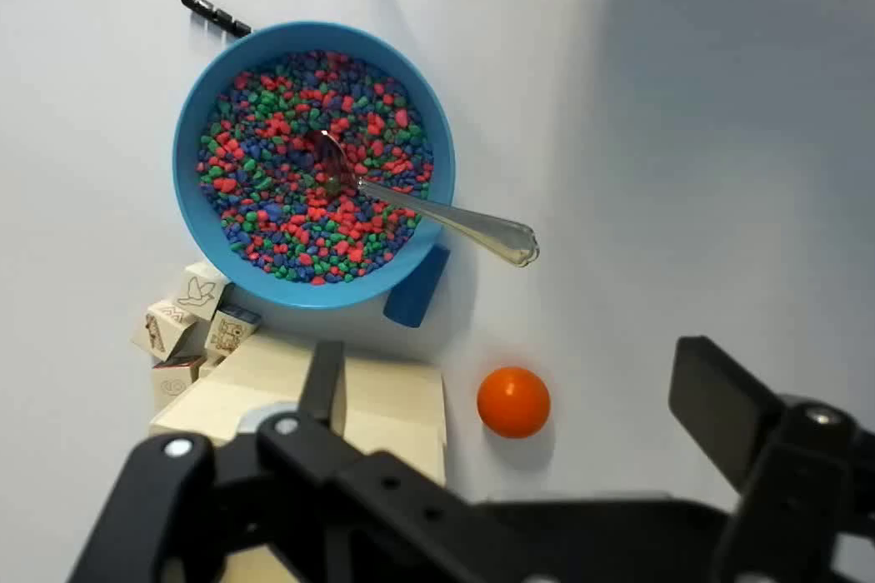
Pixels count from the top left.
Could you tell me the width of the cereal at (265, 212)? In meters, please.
I'd estimate 0.148 m.
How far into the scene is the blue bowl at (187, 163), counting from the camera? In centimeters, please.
I'd estimate 39.9 cm.
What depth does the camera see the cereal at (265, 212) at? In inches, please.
16.3 in.
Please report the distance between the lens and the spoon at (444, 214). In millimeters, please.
Somewhere near 354 mm.
